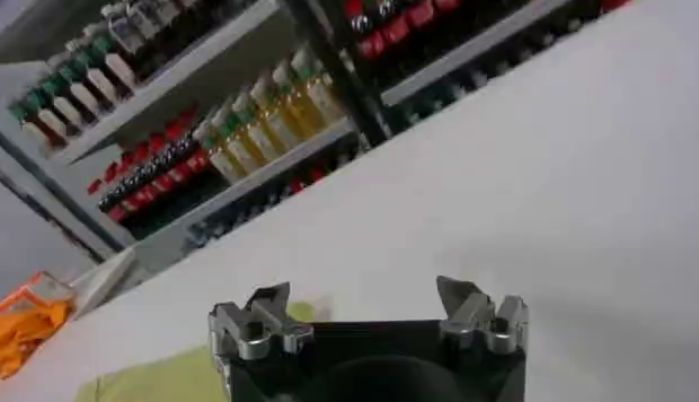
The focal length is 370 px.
**distance from camera to the shirt at (160, 385)? Use millimetres. Number only.**
384

**distance from camera to point (37, 45)? Use millimetres. Number only.**
1235

**distance from camera to point (406, 86)? Use millimetres. Number only.**
984

**distance from camera to point (348, 294)? Use millimetres. Number only.**
331

**distance from camera to point (142, 177)? Use millimetres. Number only.**
1170

**distance from camera to point (681, 256)? Use millimetres. Number only.**
197

**Is point (652, 237) further away from the camera than point (141, 366)?**
no

**Point (142, 177) to the shirt at (160, 385), how far? Use millimetres. Number only.**
942

